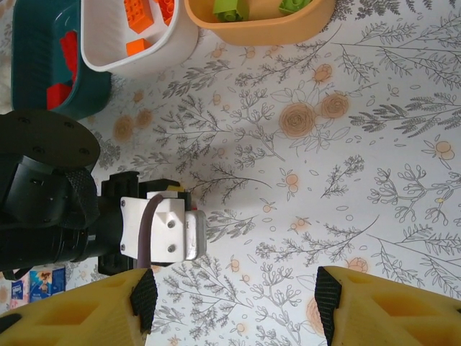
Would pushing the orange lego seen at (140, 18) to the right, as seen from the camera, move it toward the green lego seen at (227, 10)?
yes
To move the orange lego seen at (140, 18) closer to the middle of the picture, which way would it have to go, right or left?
right
